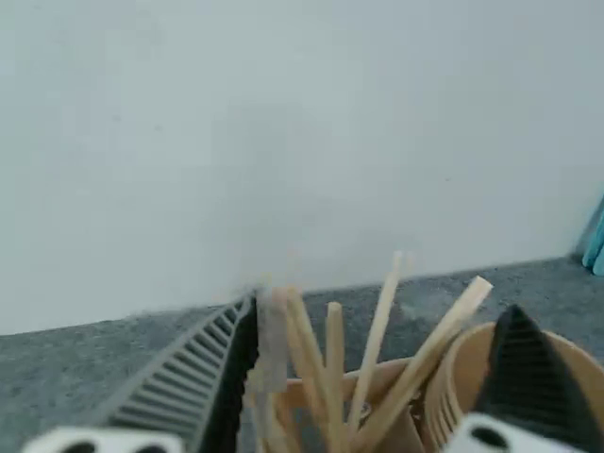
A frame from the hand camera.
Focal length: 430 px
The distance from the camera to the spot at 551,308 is 0.43 m.
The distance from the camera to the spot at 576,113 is 0.33 m.
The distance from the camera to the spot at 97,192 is 0.29 m.
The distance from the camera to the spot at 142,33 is 0.22 m.
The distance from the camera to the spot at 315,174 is 0.32 m.
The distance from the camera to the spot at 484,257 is 0.45 m.
